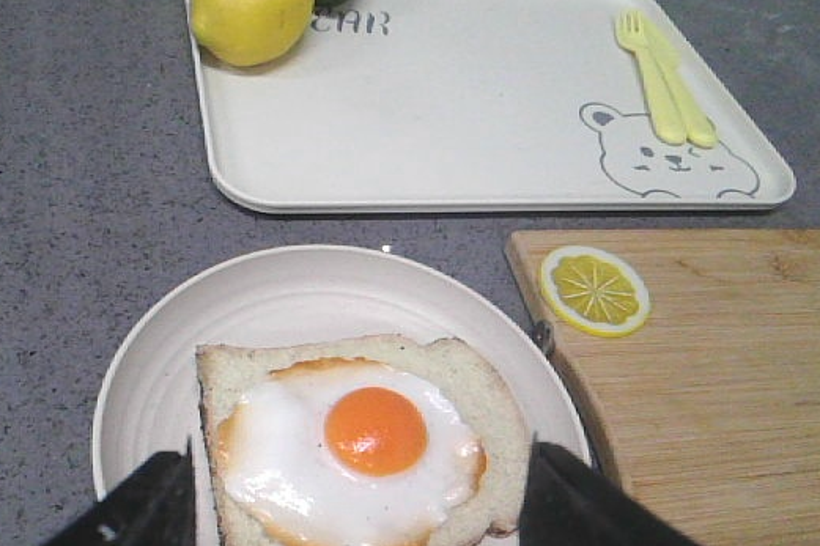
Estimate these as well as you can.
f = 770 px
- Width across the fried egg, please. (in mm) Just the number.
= 88
